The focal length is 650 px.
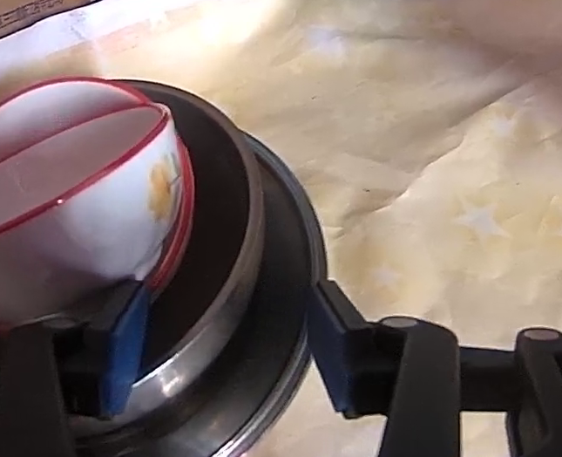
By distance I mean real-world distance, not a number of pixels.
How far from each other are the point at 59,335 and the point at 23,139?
90mm

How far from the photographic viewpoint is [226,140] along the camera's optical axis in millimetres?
145

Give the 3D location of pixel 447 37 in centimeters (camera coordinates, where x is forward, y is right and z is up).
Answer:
(29.4, 8.1, 9.0)

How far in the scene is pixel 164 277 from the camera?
0.14m

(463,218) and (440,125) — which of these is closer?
(463,218)

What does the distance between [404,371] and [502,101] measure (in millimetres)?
206

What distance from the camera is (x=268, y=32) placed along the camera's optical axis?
0.31 m

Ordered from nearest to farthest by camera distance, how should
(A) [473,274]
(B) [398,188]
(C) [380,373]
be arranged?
(C) [380,373] → (A) [473,274] → (B) [398,188]

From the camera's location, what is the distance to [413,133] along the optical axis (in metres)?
0.26

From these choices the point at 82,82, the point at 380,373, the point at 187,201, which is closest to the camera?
the point at 380,373

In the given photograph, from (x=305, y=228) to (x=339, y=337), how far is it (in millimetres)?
96

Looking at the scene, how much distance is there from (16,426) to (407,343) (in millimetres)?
57

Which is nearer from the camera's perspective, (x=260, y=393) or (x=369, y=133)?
(x=260, y=393)

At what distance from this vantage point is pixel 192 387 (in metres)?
0.16

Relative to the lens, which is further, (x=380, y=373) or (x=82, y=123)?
(x=82, y=123)

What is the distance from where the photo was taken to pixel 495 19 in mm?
294

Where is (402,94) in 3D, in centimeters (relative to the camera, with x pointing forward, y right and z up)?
(27.5, 5.4, 5.7)

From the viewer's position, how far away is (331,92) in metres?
0.28

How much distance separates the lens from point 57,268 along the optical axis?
12.3 cm

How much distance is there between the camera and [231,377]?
0.17 m

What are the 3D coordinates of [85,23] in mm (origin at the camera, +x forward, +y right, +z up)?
(269, -87, 90)

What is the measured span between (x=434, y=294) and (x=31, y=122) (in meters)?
0.14

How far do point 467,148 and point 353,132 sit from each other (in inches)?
1.90
